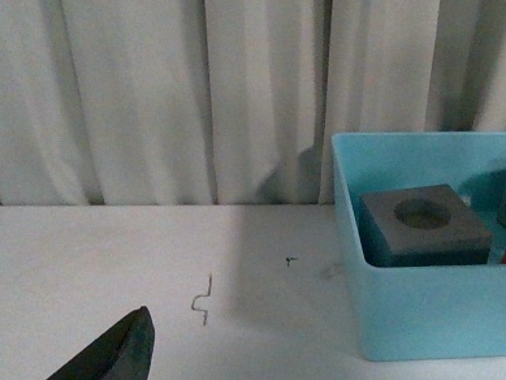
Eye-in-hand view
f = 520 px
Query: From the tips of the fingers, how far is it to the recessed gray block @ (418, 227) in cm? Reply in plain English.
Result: 36.7 centimeters away.
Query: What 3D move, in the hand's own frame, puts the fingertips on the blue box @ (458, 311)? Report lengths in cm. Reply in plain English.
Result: Move the gripper 10.6 centimeters right, 19.5 centimeters down and 22.1 centimeters forward.
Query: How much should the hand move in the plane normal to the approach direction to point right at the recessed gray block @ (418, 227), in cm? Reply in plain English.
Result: It's 9.0 centimeters right and 17.6 centimeters down.
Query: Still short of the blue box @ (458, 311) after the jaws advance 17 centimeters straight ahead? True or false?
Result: true
